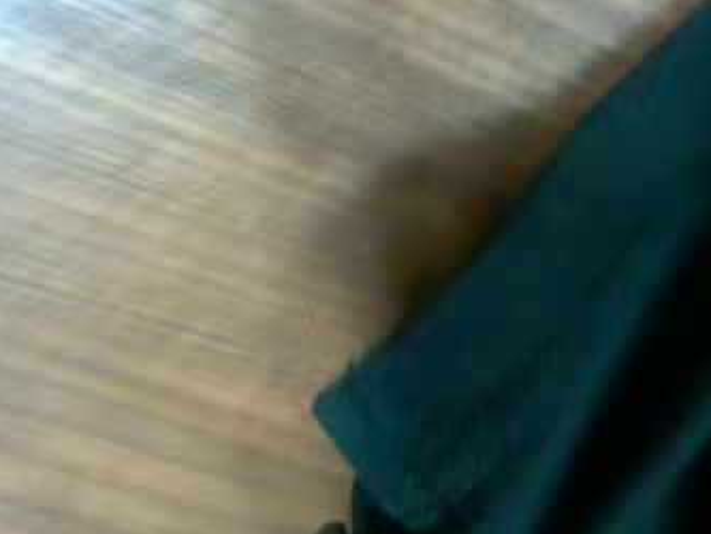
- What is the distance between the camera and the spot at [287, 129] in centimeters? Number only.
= 8.1
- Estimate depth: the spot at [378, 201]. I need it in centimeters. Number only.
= 8.5
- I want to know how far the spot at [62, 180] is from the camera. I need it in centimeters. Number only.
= 8.1
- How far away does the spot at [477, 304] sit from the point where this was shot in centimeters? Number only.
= 8.9
